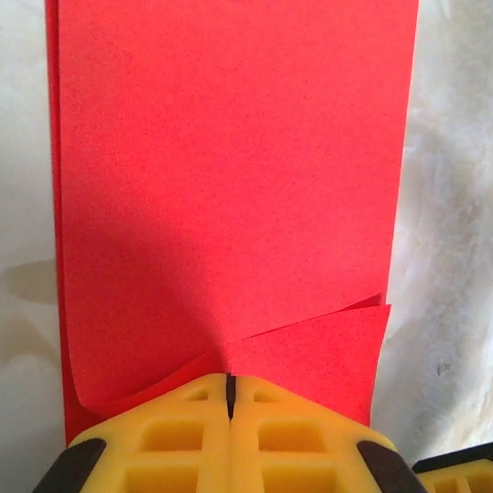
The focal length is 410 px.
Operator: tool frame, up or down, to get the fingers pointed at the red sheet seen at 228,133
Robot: up
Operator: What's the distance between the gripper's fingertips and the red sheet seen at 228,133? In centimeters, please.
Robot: 6.0
